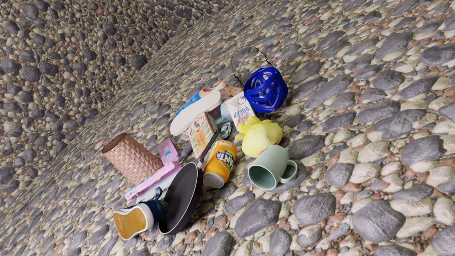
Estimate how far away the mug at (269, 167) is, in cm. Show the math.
Opposite edges: (251, 181), (288, 153)
Physical size parallel to the image plane ≈ 12.2 cm
Apparent size = √((288 − 251)² + (181 − 153)²) = 46 px
Focal length ≈ 330 px
Distance from the camera = focal length × physical size ÷ apparent size = 330 × 12.2 ÷ 46 = 87.5 cm
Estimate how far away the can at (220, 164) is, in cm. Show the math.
Opposite edges: (229, 141), (211, 187)
Physical size parallel to the image plane ≈ 15.4 cm
Apparent size = √((229 − 211)² + (187 − 141)²) = 49 px
Distance from the camera = focal length × physical size ÷ apparent size = 330 × 15.4 ÷ 49 = 103.7 cm
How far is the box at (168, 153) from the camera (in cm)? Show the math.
Opposite edges: (165, 139), (177, 160)
Physical size parallel to the image plane ≈ 10.2 cm
Apparent size = √((177 − 165)² + (160 − 139)²) = 24 px
Distance from the camera = focal length × physical size ÷ apparent size = 330 × 10.2 ÷ 24 = 140.2 cm
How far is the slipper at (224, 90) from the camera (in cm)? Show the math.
Opposite edges: (199, 94), (242, 89)
Physical size parallel to the image plane ≈ 18.2 cm
Apparent size = √((242 − 199)² + (94 − 89)²) = 43 px
Distance from the camera = focal length × physical size ÷ apparent size = 330 × 18.2 ÷ 43 = 139.7 cm
